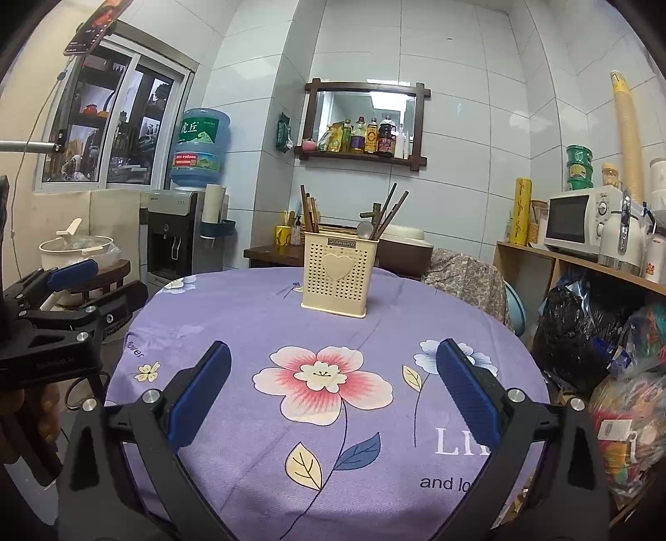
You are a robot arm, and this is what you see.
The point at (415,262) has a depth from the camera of 96.0 centimetres.
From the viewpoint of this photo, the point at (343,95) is 135.0 centimetres away.
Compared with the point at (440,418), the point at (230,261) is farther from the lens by 101.5 centimetres.
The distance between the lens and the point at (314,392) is 26.5 centimetres.
